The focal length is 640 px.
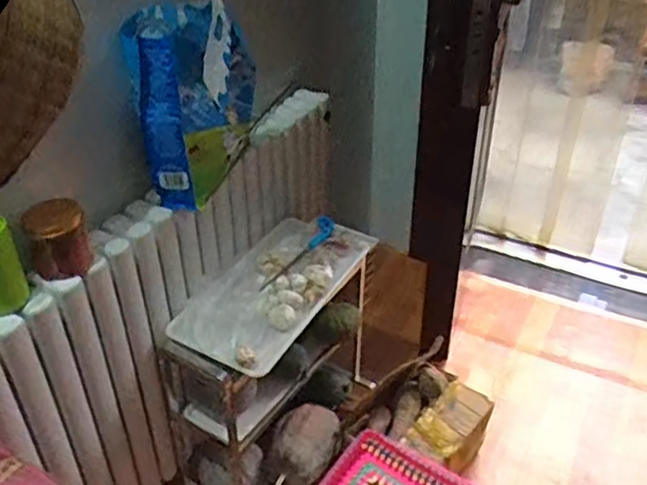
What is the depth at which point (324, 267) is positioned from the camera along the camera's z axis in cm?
143.1

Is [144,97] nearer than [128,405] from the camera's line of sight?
Yes

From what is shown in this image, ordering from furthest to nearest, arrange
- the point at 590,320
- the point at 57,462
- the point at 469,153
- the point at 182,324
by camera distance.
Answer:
the point at 590,320, the point at 469,153, the point at 182,324, the point at 57,462

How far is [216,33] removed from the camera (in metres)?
1.091

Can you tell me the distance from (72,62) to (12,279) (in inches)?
13.39

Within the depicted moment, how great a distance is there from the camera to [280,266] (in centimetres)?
139.4

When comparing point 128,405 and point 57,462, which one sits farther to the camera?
point 128,405

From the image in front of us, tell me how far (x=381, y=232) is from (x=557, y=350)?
1.044 metres

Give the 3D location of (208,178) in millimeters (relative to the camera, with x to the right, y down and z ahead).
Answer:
(-228, -127, 1275)

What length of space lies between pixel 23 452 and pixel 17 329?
0.222m

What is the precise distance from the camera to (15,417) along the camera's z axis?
1022 millimetres

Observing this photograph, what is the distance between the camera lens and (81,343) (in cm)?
111.1

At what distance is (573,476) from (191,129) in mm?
1298

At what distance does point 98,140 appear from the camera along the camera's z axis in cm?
113.3

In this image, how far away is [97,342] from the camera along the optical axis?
1.146 meters

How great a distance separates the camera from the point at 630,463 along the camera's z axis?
170.8 centimetres

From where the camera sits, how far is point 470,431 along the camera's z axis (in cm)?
161.1

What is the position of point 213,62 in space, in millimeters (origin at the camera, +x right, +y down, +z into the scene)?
(-185, -303, 1083)

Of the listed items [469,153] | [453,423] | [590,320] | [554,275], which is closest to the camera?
[453,423]

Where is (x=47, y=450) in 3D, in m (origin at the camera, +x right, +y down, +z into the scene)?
(-0.469, 0.354, 1.094)

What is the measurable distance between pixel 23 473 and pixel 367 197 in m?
2.076

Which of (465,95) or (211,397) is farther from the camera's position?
(465,95)

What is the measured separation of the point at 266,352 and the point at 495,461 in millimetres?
807
